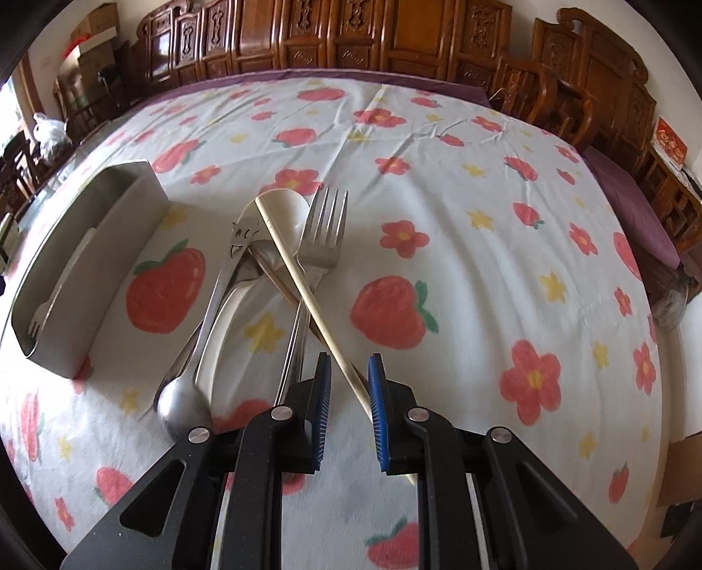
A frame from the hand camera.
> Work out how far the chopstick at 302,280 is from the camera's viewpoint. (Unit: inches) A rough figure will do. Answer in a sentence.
I'd say 6 inches.
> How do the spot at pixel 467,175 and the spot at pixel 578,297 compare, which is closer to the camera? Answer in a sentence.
The spot at pixel 578,297 is closer.
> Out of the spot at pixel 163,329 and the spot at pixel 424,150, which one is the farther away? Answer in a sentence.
The spot at pixel 424,150 is deeper.
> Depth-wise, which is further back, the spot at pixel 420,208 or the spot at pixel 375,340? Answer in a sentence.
My answer is the spot at pixel 420,208.
